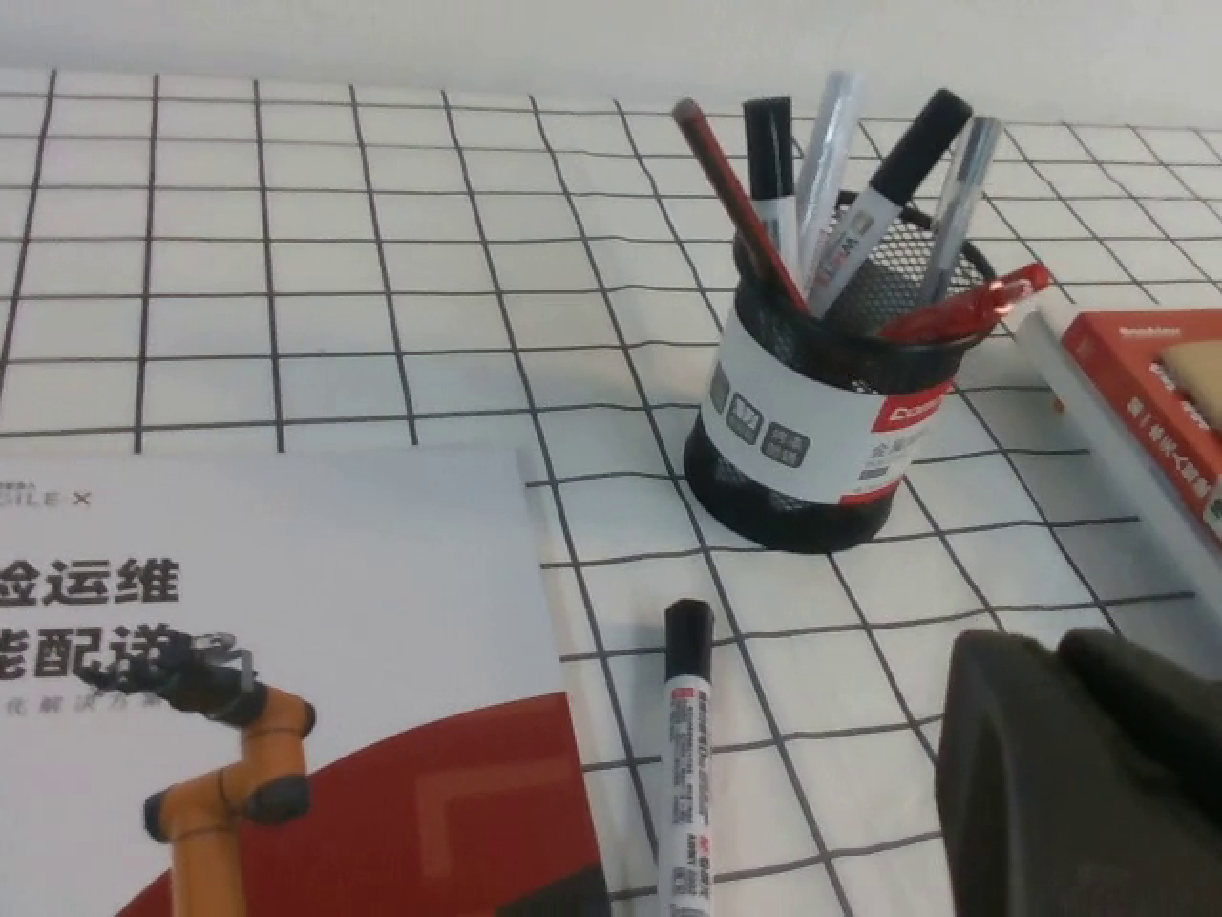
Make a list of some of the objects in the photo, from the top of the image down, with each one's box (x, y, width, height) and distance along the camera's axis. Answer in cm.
clear plastic pen: [796, 71, 69, 225]; 38.1 cm
red pen: [672, 97, 136, 216]; 31.6 cm
clear plastic pen: [915, 117, 89, 191]; 38.5 cm
black mesh pen holder: [684, 208, 311, 346]; 38.2 cm
red pen: [878, 262, 172, 82]; 34.6 cm
red and white box: [1062, 309, 160, 235]; 45.6 cm

